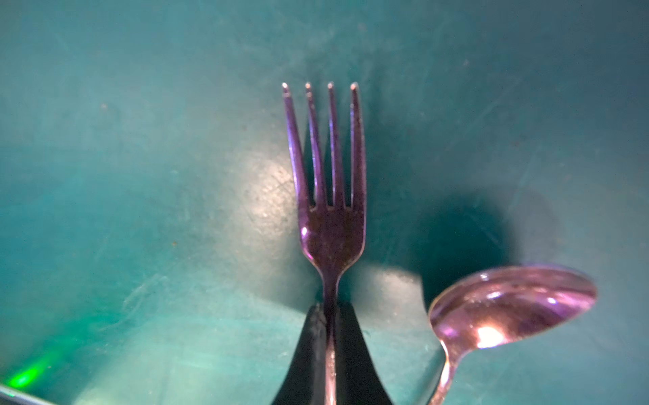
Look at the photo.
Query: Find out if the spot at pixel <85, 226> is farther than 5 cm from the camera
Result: Yes
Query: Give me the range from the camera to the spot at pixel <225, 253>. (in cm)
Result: Depth: 9.2 cm.
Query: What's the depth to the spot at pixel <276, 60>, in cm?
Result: Depth: 6.7 cm.
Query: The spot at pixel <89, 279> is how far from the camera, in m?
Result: It's 0.105 m away.
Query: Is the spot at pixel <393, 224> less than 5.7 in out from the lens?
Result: Yes
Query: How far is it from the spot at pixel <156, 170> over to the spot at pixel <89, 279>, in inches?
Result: They're about 2.7 in apart.
